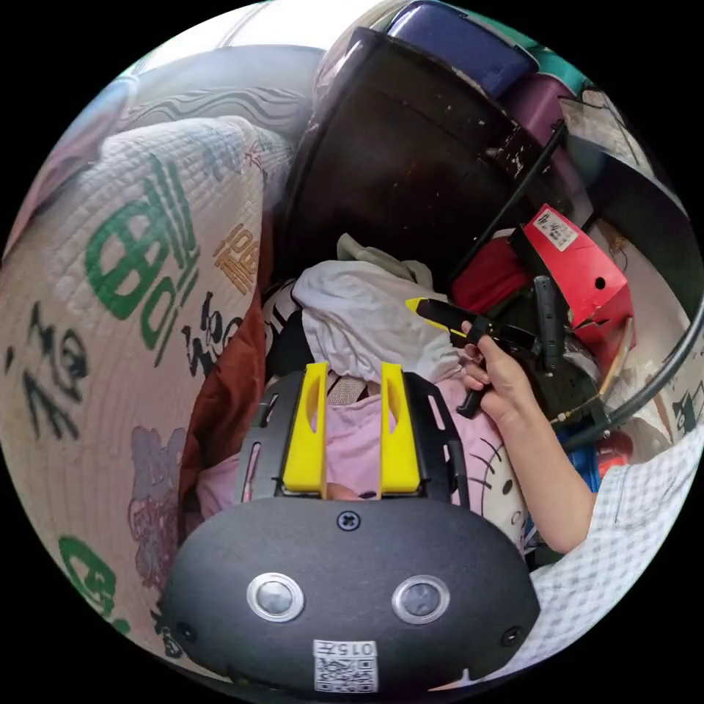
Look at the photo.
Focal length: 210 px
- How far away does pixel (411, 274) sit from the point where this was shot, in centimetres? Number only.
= 44.9
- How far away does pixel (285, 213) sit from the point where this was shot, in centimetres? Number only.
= 40.7
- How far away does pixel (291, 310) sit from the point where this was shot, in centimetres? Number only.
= 40.7
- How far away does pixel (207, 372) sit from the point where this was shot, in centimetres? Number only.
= 22.6
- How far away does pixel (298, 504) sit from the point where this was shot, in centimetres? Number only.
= 4.8
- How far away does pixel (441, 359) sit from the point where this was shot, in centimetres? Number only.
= 33.7
